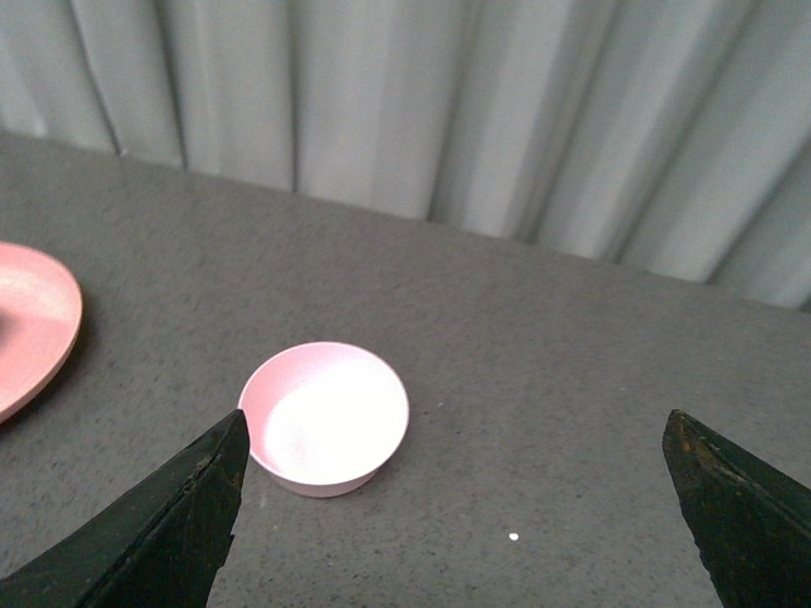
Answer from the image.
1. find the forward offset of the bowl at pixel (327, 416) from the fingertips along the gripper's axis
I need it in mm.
234 millimeters
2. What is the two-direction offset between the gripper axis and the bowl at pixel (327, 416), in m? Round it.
Left by 0.07 meters; down by 0.21 meters
